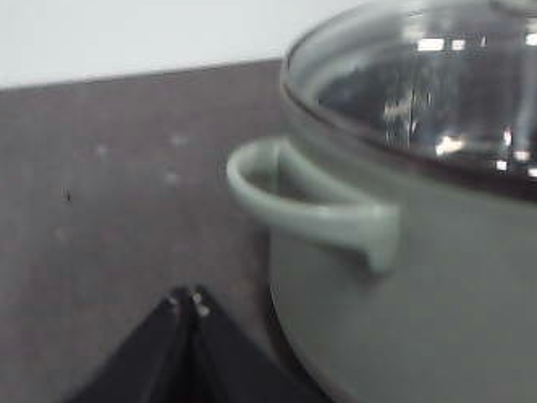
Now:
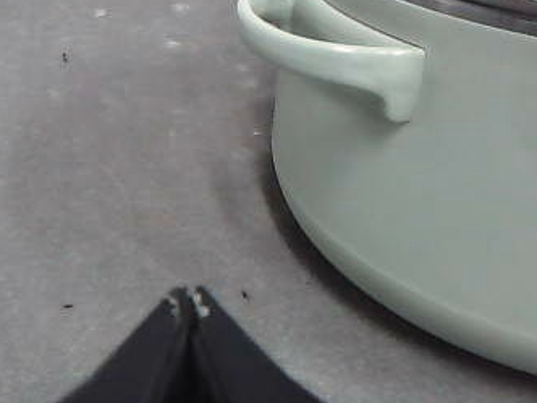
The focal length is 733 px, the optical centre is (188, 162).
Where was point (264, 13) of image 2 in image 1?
[251, 173]
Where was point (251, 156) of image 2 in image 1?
[251, 288]
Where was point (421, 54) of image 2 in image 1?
[396, 211]
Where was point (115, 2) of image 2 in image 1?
[116, 139]
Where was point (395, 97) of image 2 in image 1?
[376, 252]
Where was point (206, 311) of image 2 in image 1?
on the gripper
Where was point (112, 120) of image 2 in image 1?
[116, 260]
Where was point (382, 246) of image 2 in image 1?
[380, 389]
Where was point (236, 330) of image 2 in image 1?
on the gripper
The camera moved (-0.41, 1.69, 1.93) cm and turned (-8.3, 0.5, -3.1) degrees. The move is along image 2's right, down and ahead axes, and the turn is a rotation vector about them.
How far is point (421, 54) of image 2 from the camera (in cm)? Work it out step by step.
In image 1: (396, 211)
Lens distortion: small
Without the rotation = (396, 211) rotated by (8.3, -0.5, 3.1) degrees = (389, 116)
Shift in y = 116 - 54 = 62 px
Pixels from centre = 116 - 162 = -46 px
Depth = (focal length * move down - pixels from centre * move ahead) / shift = (733 * 1.69 - (-46) * 1.93) / 62 = (1238.77 - (-88.78)) / 62 = 1327.55 / 62 = 21.4 cm
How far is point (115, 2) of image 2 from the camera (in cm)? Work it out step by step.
In image 1: (116, 139)
Lens distortion: small
Without the rotation = (116, 139) rotated by (8.3, -0.5, 3.1) degrees = (113, 27)
Shift in y = 27 - 2 = 25 px
Pixels from centre = 27 - 162 = -135 px
Depth = (focal length * move down - pixels from centre * move ahead) / shift = (733 * 1.69 - (-135) * 1.93) / 25 = (1238.77 - (-260.55)) / 25 = 1499.32 / 25 = 60.0 cm
